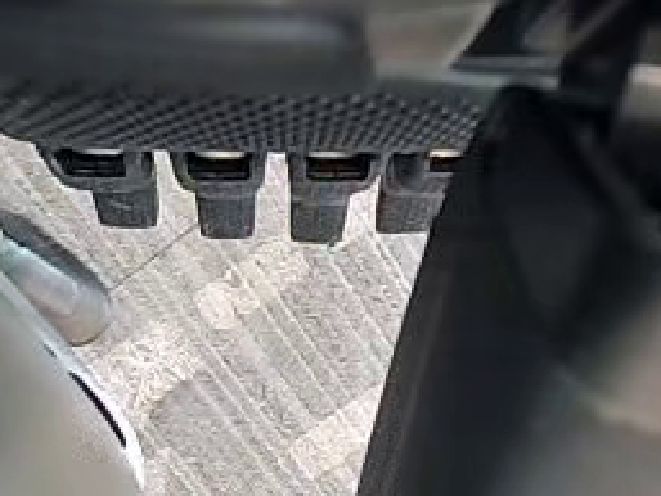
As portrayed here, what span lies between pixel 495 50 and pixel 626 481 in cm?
2.9

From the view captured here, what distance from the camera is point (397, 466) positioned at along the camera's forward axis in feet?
0.20

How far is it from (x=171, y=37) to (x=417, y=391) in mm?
31

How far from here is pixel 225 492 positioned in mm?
653

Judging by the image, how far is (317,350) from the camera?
2.182 ft

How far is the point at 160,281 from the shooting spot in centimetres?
62.2

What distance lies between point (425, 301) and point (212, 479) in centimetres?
63.1

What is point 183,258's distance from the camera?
62.2 cm

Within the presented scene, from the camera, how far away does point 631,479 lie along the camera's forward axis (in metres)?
0.04

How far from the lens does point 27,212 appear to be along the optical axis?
59.0 cm

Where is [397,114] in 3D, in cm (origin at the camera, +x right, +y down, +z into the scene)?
(0.5, -1.1, 6.8)

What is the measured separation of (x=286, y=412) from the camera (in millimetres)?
663

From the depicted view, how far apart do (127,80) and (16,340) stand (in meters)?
0.12

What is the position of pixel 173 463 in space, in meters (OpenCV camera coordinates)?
(-0.135, 0.185, 0.639)

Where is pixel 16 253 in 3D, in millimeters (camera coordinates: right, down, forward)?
(-229, 3, 556)

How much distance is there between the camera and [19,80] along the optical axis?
6.2cm
